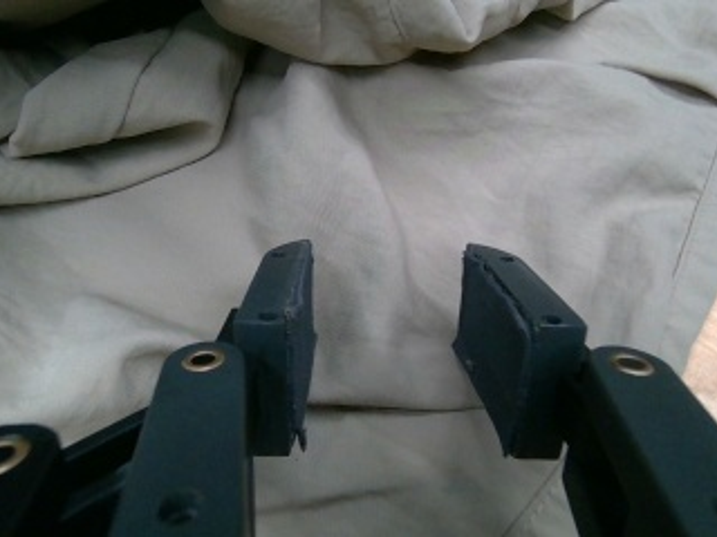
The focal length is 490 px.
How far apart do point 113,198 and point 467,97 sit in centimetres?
10.1

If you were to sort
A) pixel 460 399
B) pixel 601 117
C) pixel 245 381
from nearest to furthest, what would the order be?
1. pixel 245 381
2. pixel 460 399
3. pixel 601 117

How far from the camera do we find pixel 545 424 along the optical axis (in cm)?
7.2

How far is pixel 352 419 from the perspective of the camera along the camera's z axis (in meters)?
0.092

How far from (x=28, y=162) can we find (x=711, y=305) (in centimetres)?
17.7

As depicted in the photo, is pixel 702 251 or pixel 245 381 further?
pixel 702 251

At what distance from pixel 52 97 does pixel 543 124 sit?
0.136m

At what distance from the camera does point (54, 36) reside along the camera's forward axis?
15.6 cm

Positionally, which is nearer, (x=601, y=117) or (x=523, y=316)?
(x=523, y=316)

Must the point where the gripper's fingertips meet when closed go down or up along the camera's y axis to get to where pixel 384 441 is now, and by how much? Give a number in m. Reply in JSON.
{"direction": "down", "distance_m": 0.025}

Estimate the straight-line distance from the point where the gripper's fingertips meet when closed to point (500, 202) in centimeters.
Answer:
3.7

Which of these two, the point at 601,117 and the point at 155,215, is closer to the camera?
the point at 155,215

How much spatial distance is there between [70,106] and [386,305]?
0.102m

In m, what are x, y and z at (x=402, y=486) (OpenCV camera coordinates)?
(0.008, 0.038, 0.085)

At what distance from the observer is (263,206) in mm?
119

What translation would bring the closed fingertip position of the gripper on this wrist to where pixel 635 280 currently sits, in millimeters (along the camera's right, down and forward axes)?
(61, -3, 8)

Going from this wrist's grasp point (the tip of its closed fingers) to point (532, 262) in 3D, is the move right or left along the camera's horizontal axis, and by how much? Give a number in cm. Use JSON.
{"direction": "right", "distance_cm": 3.2}

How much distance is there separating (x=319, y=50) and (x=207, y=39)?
0.036 m

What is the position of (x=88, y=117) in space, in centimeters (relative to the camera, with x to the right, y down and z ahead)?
(-7.1, -4.0, 12.6)

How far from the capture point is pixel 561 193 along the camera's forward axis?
11.8 cm

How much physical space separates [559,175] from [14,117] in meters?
0.153

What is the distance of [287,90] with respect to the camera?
13.9 cm

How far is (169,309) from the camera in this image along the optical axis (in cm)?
10.5

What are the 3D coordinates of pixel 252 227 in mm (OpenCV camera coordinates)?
(-26, -10, 116)

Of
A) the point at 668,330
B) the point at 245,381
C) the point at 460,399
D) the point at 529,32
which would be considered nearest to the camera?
the point at 245,381

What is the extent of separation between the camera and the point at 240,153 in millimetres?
134

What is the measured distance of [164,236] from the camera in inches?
4.57
